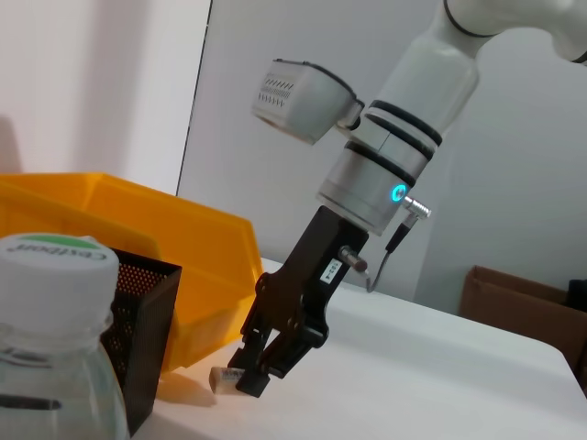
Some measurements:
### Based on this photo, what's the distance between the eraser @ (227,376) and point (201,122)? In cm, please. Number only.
54.7

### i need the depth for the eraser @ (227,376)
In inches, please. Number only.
16.2

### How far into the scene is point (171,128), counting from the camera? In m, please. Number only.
0.832

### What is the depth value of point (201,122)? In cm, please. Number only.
87.7

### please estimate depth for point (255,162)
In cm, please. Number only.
86.7

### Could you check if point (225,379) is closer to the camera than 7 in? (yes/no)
No

